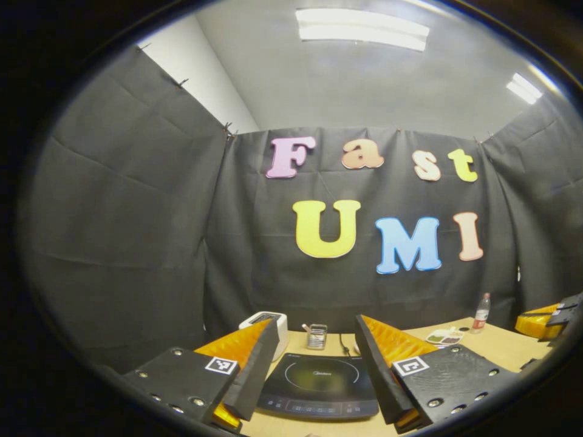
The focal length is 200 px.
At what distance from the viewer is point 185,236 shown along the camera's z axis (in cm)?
90.5

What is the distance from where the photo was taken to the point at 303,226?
3.273ft

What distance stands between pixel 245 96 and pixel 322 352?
2.97 meters

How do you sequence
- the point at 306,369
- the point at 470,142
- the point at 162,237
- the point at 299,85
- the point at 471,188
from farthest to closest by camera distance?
1. the point at 299,85
2. the point at 470,142
3. the point at 471,188
4. the point at 162,237
5. the point at 306,369

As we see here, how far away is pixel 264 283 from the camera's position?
95.6 cm

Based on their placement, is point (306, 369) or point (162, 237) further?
point (162, 237)

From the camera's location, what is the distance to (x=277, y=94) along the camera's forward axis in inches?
80.25

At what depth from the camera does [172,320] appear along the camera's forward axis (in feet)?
2.20

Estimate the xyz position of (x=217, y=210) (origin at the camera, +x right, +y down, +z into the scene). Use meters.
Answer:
(-0.446, -0.052, 1.101)

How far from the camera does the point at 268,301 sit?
927mm

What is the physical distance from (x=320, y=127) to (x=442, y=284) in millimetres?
1394

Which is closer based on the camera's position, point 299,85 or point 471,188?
point 471,188

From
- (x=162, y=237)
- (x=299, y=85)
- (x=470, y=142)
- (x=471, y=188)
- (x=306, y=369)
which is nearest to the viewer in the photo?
(x=306, y=369)

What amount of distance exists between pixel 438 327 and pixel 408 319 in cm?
19.7

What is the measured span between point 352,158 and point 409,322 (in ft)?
3.73

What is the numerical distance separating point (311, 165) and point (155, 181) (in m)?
0.88

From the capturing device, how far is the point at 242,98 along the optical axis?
2.11m

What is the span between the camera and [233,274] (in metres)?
0.99

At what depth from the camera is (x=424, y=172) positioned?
0.96 m

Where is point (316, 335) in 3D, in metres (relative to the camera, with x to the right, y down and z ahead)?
(0.084, 0.558, 0.671)

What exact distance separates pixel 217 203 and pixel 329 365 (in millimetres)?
1082

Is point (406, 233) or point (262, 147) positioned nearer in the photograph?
point (406, 233)

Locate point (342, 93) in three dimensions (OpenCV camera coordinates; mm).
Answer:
(566, -1796, 1910)
